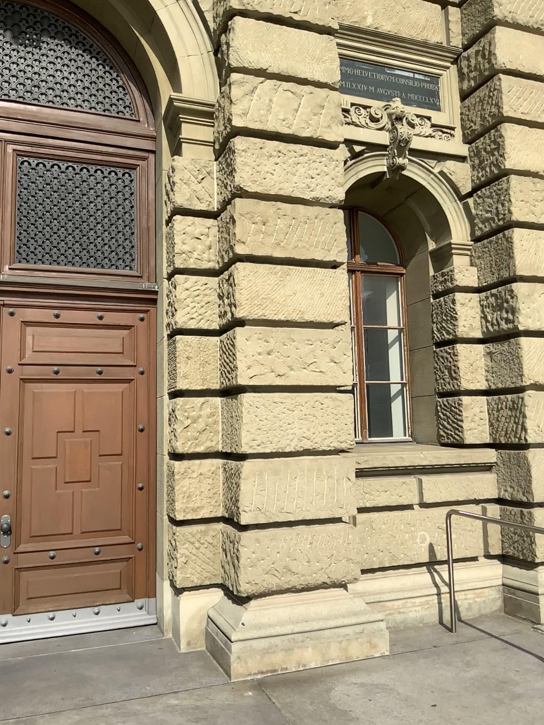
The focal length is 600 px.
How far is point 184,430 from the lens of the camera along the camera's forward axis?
4.87m

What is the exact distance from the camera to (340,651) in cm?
434

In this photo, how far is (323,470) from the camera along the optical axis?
4629 millimetres

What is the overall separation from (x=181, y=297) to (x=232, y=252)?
605 millimetres

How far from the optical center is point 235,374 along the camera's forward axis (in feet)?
14.9

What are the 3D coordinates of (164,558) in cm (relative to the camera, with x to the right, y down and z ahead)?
(-84, 160, 476)

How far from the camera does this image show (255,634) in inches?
162

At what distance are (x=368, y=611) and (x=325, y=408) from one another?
1.56 meters

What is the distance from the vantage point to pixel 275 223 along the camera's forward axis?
15.7 feet

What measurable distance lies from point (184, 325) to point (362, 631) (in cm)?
270

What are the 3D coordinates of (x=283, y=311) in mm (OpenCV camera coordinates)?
(97, -335, 4695)

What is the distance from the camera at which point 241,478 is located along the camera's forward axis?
4.50 metres

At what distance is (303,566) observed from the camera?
450 centimetres

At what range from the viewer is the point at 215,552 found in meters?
4.70

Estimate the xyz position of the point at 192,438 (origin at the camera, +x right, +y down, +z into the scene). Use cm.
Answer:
(-63, 68, 486)

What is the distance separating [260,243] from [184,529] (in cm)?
232
